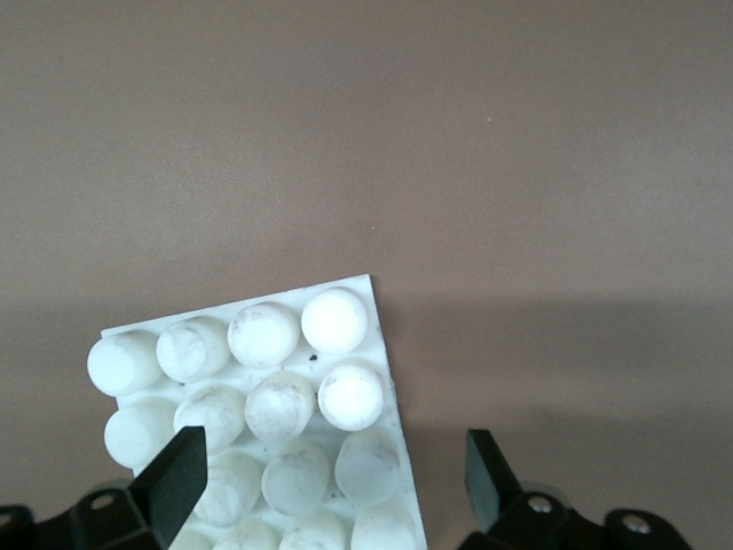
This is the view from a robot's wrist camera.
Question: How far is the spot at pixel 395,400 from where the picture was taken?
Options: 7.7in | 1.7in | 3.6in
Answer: 7.7in

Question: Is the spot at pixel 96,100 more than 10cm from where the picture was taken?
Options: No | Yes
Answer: Yes

